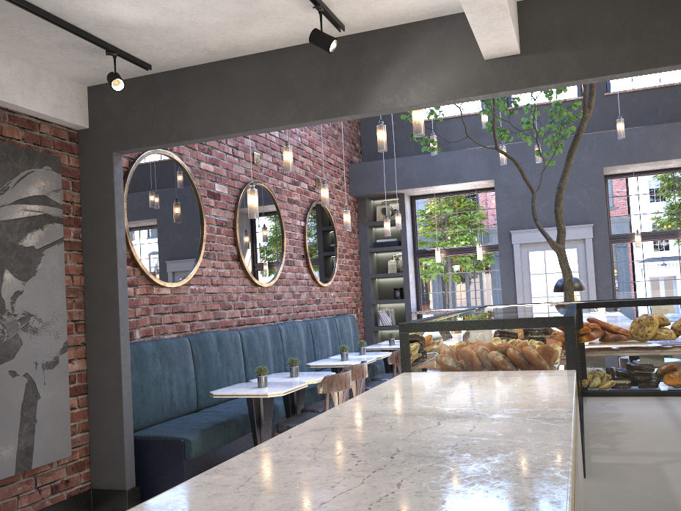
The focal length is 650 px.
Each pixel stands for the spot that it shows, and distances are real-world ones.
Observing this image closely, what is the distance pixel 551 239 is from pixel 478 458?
13.1ft

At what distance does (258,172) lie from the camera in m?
7.40

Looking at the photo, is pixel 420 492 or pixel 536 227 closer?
pixel 420 492

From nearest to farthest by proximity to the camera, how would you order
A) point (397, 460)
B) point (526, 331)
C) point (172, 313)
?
point (397, 460), point (526, 331), point (172, 313)

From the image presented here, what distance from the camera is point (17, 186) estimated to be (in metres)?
4.12

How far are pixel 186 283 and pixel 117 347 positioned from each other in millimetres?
1396

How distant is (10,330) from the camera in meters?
3.98

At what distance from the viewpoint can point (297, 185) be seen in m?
8.42

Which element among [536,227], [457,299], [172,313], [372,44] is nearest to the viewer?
[372,44]

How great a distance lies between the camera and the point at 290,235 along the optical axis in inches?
318

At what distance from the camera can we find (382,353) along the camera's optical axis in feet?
23.6

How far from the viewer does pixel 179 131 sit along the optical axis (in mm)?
4429

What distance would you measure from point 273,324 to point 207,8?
4.41 m

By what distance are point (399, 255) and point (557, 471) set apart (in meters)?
9.97

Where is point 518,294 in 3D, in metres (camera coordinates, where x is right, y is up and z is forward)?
(2.56, -0.55, 9.32)

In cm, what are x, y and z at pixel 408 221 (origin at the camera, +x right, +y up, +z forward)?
(110, 55, 1050)

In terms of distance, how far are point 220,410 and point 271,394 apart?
1132 millimetres

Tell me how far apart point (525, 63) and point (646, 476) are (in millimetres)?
2534

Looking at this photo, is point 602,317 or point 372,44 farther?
point 372,44

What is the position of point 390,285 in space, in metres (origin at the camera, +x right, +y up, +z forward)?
(0.82, -0.50, 10.81)

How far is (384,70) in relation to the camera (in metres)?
3.94

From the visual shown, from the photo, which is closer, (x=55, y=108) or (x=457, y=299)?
(x=55, y=108)

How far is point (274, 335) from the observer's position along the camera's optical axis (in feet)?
23.2
